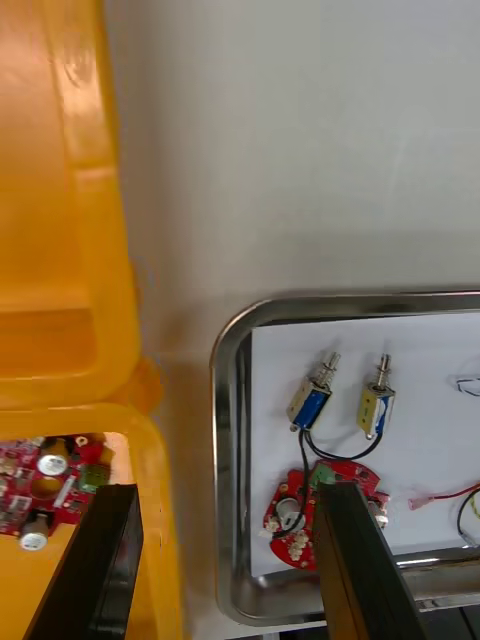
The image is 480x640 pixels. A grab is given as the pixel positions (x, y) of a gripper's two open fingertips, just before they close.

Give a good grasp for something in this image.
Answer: [[288, 376], [339, 398]]

